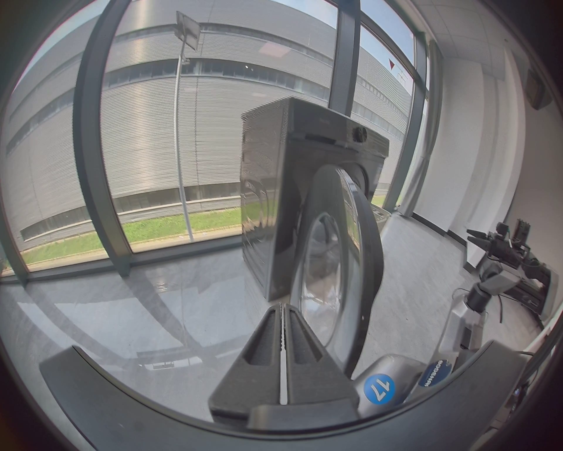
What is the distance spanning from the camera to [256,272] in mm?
750

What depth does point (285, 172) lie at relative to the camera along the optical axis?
0.39 meters

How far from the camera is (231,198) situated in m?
0.95

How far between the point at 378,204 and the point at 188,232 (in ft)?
7.56

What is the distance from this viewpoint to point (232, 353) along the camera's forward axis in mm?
497

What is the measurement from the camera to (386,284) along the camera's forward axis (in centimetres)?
88.2

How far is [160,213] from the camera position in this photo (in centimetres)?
77.5

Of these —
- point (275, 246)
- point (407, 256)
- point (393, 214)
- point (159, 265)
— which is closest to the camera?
point (275, 246)

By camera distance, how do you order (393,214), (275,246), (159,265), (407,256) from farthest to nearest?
(393,214)
(407,256)
(159,265)
(275,246)

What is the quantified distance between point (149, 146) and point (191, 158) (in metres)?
0.24

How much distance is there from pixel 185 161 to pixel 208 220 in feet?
1.29

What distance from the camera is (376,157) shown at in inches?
22.00

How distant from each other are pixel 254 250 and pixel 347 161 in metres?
0.54

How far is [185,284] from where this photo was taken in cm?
74.6

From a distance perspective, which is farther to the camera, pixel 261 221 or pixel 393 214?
pixel 393 214

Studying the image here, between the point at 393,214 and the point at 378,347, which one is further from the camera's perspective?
the point at 393,214

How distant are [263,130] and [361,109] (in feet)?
3.67

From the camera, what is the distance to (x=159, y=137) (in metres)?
0.59

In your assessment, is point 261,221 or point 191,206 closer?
point 261,221

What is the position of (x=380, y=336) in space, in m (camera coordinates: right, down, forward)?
(0.504, 0.563, 0.578)

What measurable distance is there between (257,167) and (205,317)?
703mm

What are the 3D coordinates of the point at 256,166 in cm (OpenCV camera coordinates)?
(-8.6, -20.7, 52.3)

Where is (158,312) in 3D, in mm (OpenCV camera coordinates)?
(-606, 434, 570)
